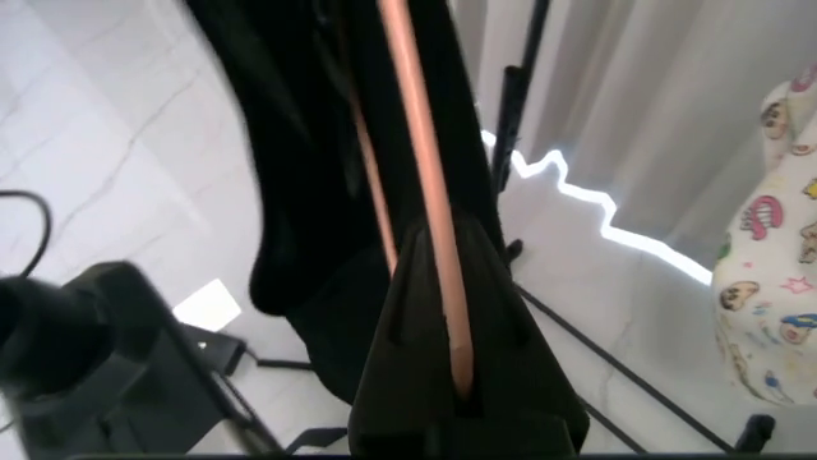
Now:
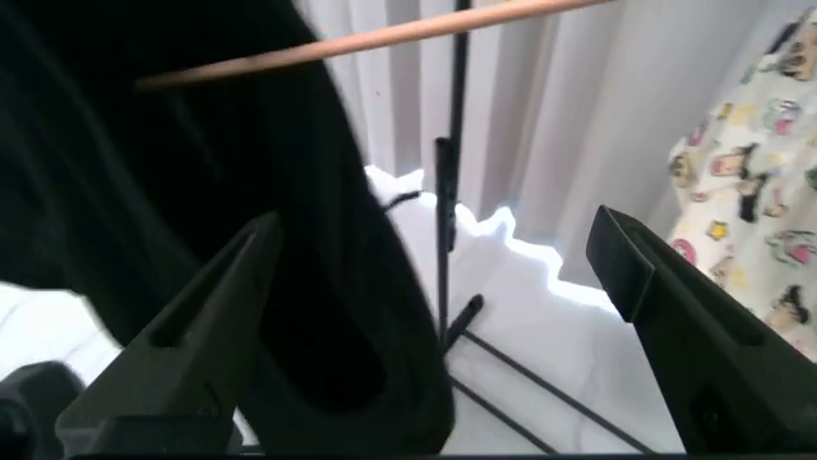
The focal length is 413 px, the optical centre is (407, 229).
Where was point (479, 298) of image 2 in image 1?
[518, 243]
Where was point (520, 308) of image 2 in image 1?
[562, 256]
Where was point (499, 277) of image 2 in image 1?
[544, 223]
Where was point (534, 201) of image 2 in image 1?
[594, 145]
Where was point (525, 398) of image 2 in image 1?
[557, 343]
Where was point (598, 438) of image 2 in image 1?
[625, 392]
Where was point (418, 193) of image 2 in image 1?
hidden
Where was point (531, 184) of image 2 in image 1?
[591, 128]
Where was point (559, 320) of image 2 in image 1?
[601, 271]
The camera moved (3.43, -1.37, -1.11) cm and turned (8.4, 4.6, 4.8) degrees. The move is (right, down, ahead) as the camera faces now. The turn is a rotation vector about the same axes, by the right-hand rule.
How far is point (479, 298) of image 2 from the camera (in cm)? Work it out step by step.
In image 1: (518, 243)
Lens distortion: small
With the camera's turn undone = (518, 243) rotated by (-8.4, -4.6, -4.8) degrees = (488, 296)
Parallax in x = 488 - 479 = 9 px, too small to triangulate
Depth ≈ 131.1 cm
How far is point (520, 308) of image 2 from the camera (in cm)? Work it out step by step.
In image 1: (562, 256)
Lens distortion: small
With the camera's turn undone = (562, 256) rotated by (-8.4, -4.6, -4.8) degrees = (532, 305)
Parallax in x = 532 - 520 = 12 px
Pixels from centre = 532 - 407 = 125 px
Depth = (focal length × move right - pixels from centre × move ahead) / parallax = (413 × 3.43 - 125 × (-1.11)) / 12 = (1416.59 - (-138.75)) / 12 = 1555.34 / 12 = 129.6 cm
